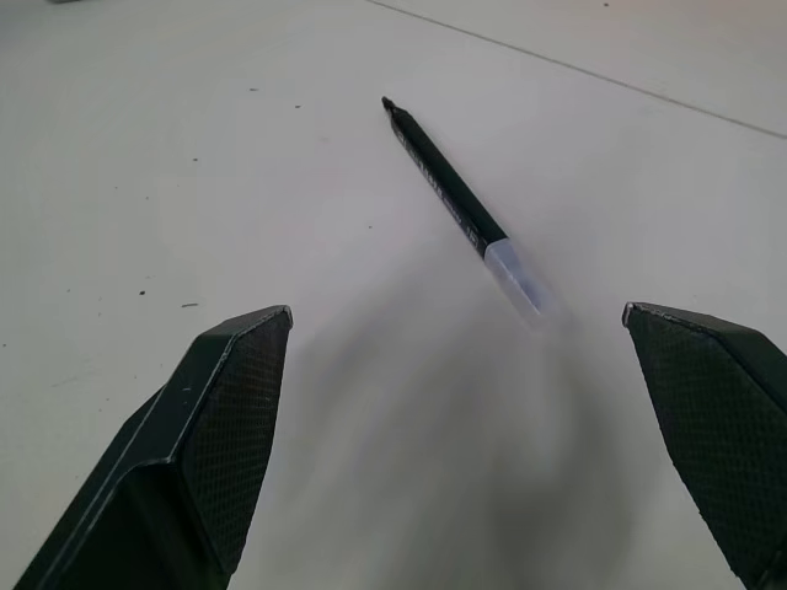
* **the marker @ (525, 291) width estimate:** 1.0 cm.
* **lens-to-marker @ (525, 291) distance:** 14.9 cm.
